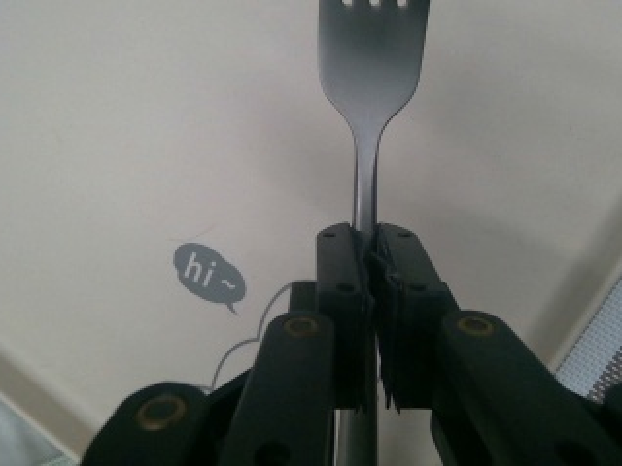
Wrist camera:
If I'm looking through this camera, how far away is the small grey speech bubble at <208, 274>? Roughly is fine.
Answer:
16 centimeters from the camera.
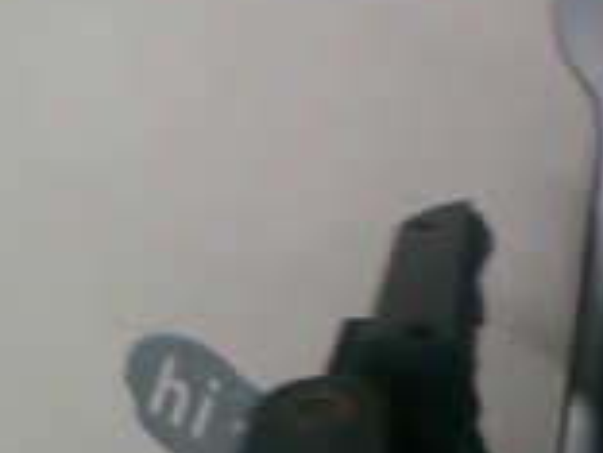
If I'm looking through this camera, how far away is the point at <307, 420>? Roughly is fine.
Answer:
7 centimeters from the camera.
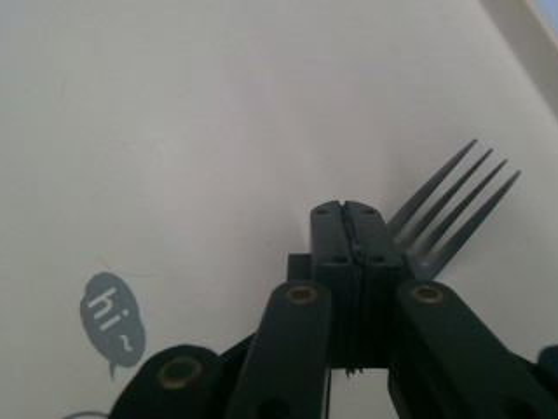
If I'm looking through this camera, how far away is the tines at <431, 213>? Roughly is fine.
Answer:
13 centimeters from the camera.
